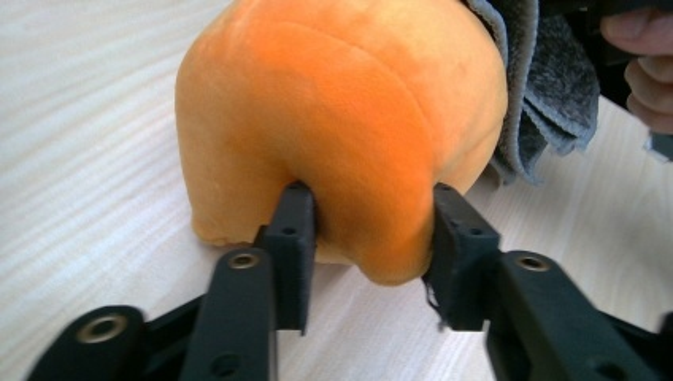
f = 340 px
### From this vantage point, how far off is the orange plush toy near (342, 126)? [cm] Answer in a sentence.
The range from the camera to the orange plush toy near (342, 126) is 8.2 centimeters.

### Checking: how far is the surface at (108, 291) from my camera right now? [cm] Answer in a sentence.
Seen from the camera, the surface at (108, 291) lies at a depth of 13.6 centimeters.

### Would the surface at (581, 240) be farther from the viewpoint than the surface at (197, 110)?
Yes.

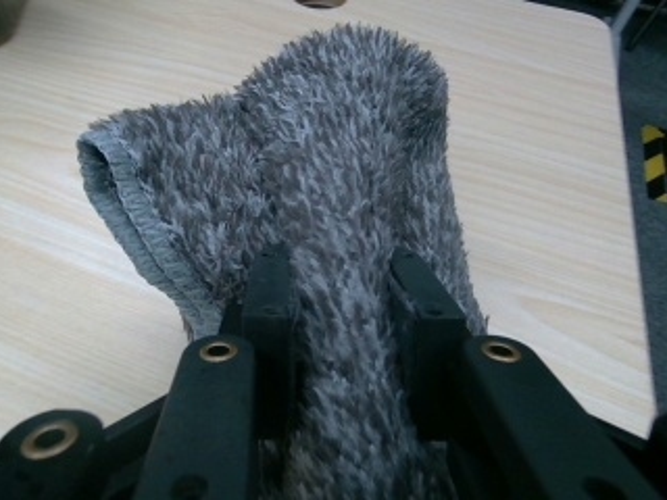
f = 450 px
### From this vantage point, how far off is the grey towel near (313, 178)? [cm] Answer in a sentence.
The range from the camera to the grey towel near (313, 178) is 10.0 centimeters.

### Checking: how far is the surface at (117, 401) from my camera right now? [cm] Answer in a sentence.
Seen from the camera, the surface at (117, 401) lies at a depth of 17.3 centimeters.

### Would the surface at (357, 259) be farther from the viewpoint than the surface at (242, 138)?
No.

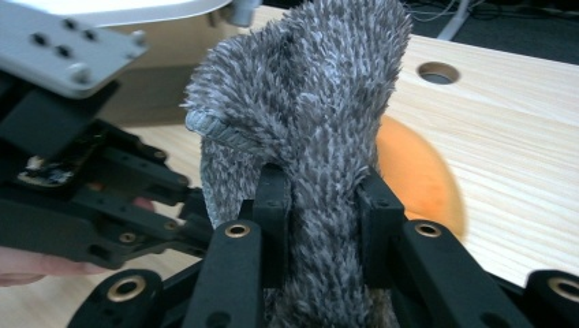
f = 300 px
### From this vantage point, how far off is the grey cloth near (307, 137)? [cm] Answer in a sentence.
The range from the camera to the grey cloth near (307, 137) is 8.7 centimeters.

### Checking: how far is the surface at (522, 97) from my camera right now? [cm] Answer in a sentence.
Seen from the camera, the surface at (522, 97) lies at a depth of 32.6 centimeters.

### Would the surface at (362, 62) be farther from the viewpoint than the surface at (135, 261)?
No.

